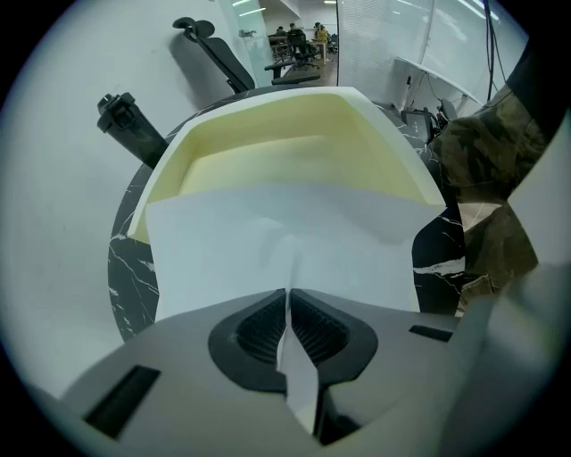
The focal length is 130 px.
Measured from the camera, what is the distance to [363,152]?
0.532 ft

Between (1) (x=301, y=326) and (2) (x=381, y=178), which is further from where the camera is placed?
(2) (x=381, y=178)

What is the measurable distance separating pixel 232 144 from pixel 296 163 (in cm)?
13.0

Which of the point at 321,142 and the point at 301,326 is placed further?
the point at 321,142

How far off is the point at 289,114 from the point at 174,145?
0.19 meters

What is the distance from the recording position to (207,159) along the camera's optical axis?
21.4cm

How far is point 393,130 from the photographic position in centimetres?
10.3

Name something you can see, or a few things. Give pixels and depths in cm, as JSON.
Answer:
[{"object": "open pale-yellow card folder", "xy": [267, 147], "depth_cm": 19.8}]

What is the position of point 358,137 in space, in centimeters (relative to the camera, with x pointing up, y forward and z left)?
(13.9, 17.2, -11.1)

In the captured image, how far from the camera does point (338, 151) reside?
0.17 metres

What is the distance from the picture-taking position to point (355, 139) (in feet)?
0.56

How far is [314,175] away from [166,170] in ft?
0.69

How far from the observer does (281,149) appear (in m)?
0.19

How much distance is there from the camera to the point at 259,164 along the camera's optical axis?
188 mm

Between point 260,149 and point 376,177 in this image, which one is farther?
point 260,149

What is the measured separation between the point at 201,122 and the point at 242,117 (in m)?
0.07

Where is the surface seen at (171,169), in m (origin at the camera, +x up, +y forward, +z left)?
(0.088, 0.157, 0.173)

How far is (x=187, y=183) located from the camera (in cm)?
19.8
